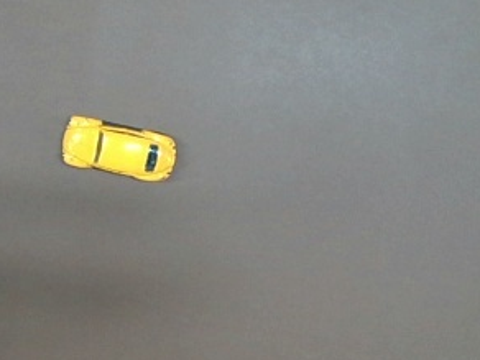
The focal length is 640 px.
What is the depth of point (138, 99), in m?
0.62
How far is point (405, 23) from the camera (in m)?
0.59
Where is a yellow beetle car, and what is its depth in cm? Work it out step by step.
Location: (142, 155)
Opposite edges: (63, 138), (174, 160)
Size in pixels = √((174 - 63)² + (160 - 138)²) = 113 px
Real size ≈ 10.6 cm
Depth = focal length · real size / size in pixels = 640 · 10.6 / 113 = 60.0 cm
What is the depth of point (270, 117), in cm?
61.3
